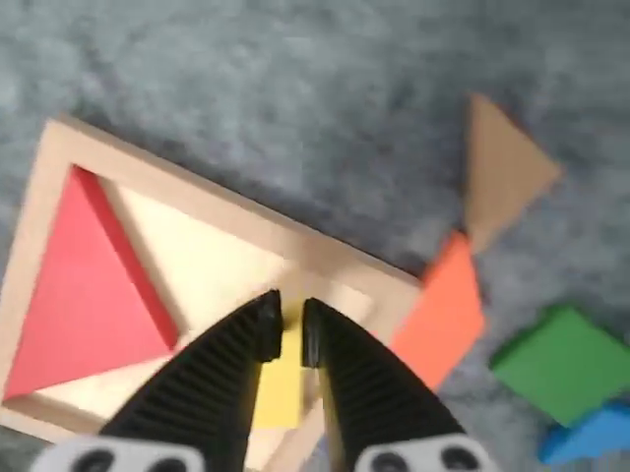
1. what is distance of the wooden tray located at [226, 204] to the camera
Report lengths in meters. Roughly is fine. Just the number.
0.13
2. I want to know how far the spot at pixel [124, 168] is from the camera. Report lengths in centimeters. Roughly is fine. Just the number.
13
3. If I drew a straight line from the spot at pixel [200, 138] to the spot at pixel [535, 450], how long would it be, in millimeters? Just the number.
170
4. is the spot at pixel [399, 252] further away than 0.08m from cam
yes
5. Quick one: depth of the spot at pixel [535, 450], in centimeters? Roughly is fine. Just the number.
17
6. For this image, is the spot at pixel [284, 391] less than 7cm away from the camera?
no
